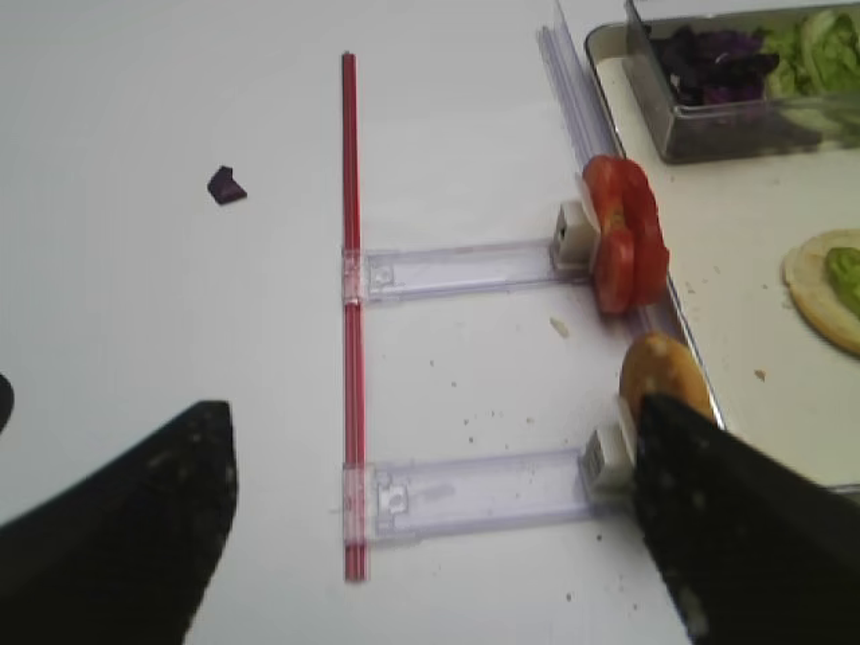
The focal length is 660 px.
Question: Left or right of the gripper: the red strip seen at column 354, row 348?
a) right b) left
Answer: b

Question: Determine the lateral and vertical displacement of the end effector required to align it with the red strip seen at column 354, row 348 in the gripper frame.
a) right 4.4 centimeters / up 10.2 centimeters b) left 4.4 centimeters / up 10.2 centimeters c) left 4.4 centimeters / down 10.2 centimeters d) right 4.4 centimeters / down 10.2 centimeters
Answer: c

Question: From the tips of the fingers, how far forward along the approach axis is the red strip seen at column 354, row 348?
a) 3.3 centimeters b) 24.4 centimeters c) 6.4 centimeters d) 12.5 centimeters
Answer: b

